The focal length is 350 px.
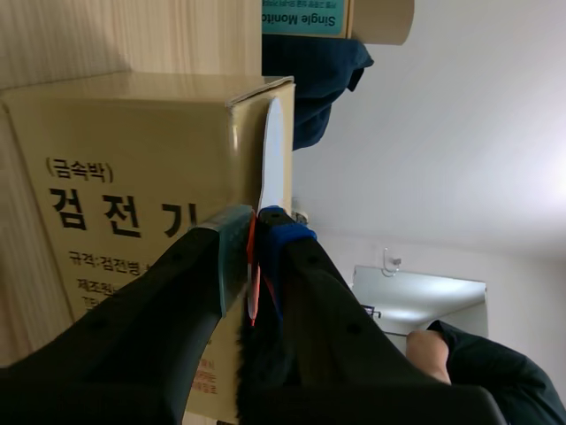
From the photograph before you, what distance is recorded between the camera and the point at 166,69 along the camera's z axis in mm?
263

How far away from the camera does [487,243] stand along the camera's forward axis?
237.8 cm

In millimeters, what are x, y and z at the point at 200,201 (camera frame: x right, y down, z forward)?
(-35, -4, 138)

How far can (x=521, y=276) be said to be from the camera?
2.447m

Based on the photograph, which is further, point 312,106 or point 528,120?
point 528,120

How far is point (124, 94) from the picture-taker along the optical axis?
0.137m

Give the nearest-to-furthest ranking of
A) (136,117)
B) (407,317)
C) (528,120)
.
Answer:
(136,117)
(528,120)
(407,317)

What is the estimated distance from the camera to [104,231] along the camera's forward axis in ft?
0.516

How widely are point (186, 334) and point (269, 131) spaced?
94 mm

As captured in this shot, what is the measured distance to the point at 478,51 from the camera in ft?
3.482

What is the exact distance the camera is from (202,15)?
0.305 m

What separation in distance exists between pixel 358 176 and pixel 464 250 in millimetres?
1260

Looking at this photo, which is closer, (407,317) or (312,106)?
(312,106)

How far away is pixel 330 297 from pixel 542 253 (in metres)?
2.878

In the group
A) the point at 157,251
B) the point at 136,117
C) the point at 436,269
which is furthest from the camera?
the point at 436,269

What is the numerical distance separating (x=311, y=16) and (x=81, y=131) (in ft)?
1.535

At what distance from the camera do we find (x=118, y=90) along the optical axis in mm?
145

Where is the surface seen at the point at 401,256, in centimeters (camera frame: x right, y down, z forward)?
(86.6, 35.1, 266.0)

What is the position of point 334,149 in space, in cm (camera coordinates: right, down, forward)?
(22.3, -29.7, 167.6)

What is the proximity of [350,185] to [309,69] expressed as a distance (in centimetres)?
148.9

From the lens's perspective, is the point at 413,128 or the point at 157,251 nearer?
the point at 157,251

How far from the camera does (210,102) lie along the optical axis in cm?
12.2

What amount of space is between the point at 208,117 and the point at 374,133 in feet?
4.845
